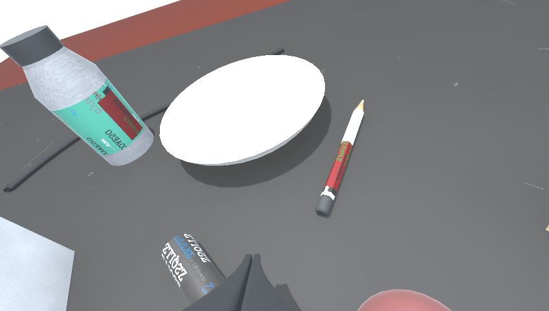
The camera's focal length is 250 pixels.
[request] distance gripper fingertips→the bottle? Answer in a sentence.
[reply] The bottle is located 174 mm from the end effector's fingertips.
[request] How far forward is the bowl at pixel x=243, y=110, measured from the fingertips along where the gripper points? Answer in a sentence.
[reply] For the fingertips to be even with the bowl, the arm must advance 141 mm.
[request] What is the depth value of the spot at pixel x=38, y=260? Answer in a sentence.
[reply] The camera is separated from the spot at pixel x=38, y=260 by 140 mm.
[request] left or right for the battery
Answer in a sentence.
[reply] Relative to my fingers, the battery is on my left.
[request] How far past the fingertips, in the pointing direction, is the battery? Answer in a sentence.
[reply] The along-axis distance from the fingertips to the battery works out to 19 mm.
